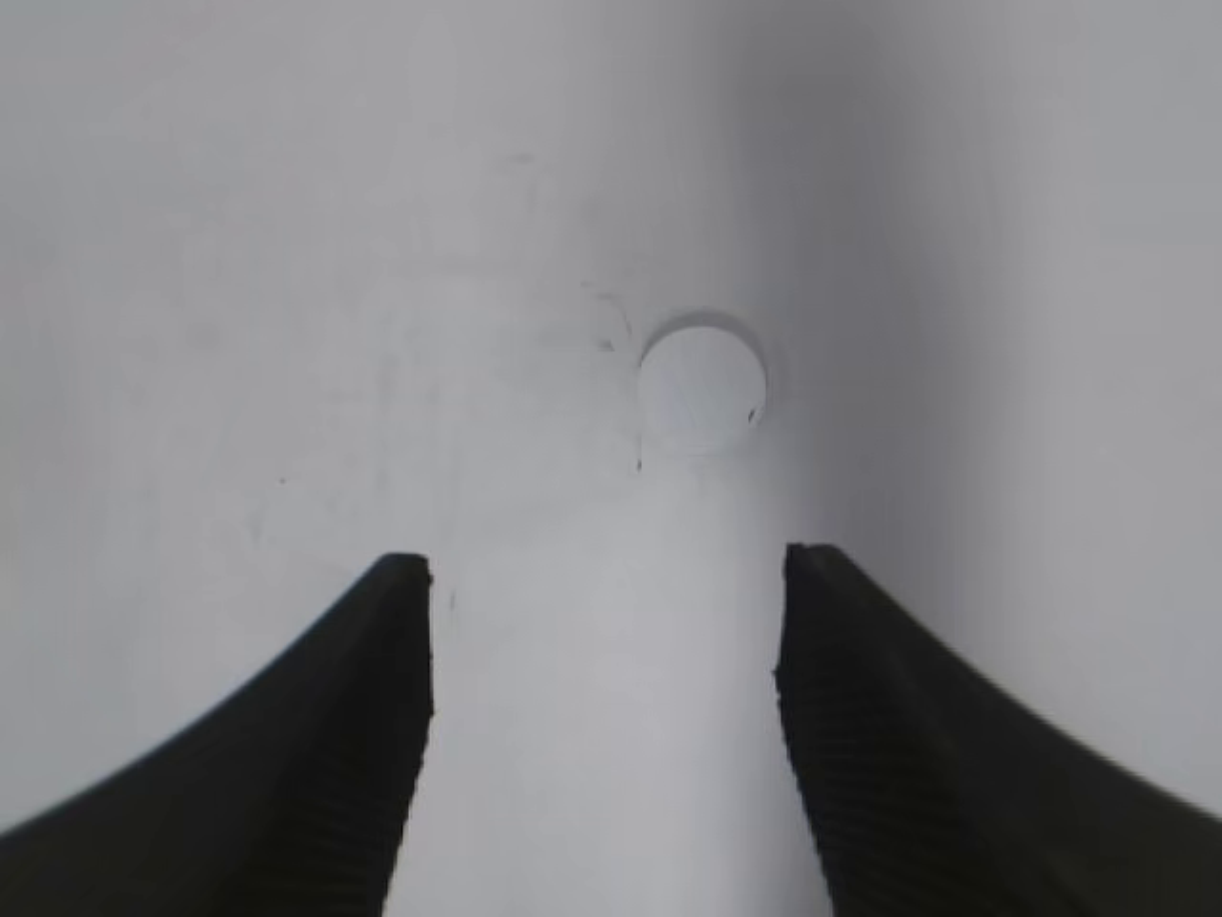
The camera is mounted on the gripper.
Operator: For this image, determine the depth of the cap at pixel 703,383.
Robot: 278 millimeters.
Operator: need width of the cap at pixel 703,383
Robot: 37 millimeters.
